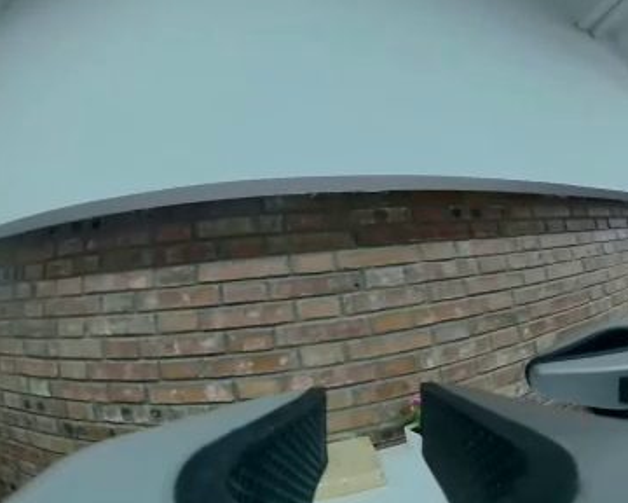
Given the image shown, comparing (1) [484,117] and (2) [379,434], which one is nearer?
(2) [379,434]

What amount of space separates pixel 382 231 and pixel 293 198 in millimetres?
259

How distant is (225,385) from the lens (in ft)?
2.008

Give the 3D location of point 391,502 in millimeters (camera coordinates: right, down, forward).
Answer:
(127, 480, 369)

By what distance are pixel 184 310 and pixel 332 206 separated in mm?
472

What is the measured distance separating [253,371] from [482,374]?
63.6cm

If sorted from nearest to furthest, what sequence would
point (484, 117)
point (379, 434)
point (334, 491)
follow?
point (334, 491)
point (379, 434)
point (484, 117)

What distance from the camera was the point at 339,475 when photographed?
1.443 ft

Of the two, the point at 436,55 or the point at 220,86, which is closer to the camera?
the point at 220,86

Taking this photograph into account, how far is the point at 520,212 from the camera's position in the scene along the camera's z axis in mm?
737

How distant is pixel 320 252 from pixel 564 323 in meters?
0.890

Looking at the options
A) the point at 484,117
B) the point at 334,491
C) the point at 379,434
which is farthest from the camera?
the point at 484,117

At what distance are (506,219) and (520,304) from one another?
291 millimetres

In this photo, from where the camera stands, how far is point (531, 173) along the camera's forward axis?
2.007ft

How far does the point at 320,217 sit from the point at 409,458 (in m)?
0.651

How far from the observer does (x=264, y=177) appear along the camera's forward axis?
573 millimetres

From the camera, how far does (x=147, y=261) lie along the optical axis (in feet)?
2.213

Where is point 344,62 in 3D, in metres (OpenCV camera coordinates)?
(0.068, -0.536, 0.656)

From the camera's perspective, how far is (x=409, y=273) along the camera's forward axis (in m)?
0.682

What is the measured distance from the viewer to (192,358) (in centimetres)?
62.7

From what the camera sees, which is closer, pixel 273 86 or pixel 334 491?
pixel 334 491

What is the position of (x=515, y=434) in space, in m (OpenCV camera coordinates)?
(0.046, 0.044, 0.043)

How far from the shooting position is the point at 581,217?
0.750m
